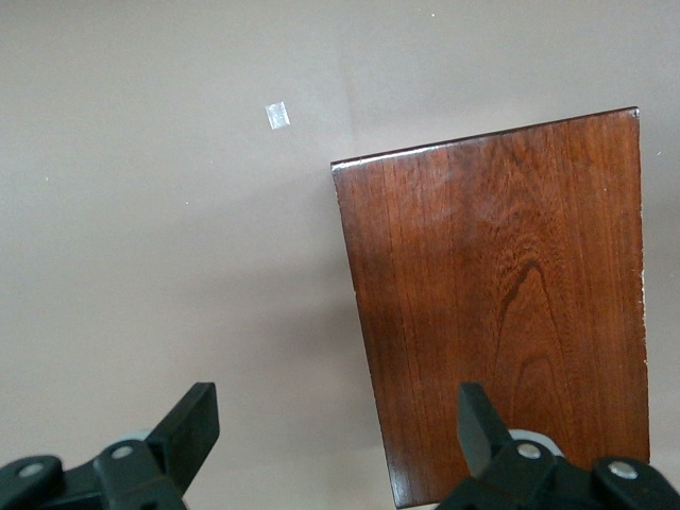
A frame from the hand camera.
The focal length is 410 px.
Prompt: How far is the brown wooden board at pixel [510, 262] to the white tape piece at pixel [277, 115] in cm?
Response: 33.9

